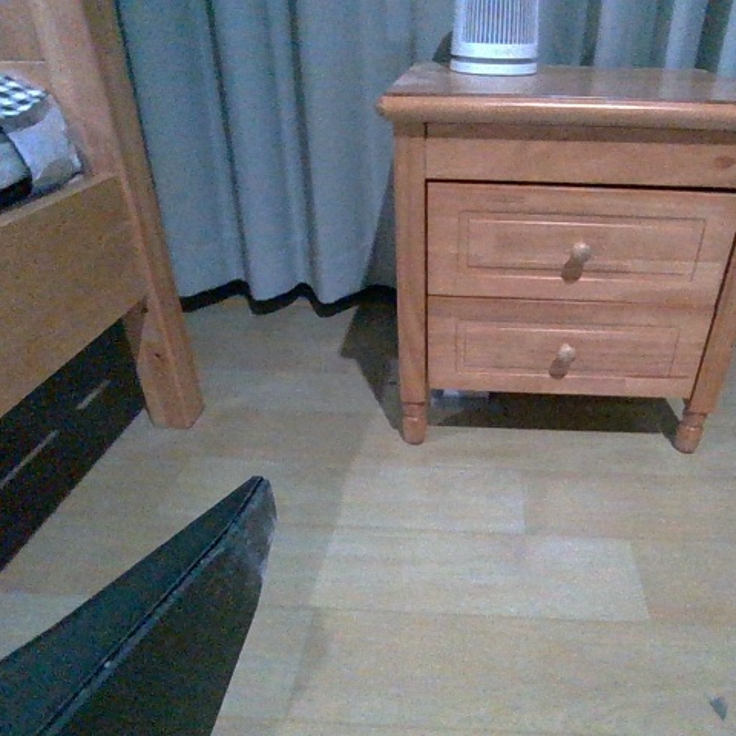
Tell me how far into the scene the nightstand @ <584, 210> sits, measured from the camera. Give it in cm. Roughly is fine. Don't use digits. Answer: Seventy-one centimetres.
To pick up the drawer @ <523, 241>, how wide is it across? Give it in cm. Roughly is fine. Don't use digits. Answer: Fourteen centimetres.
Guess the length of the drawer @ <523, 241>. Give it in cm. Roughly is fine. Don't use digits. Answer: Thirty-six centimetres.
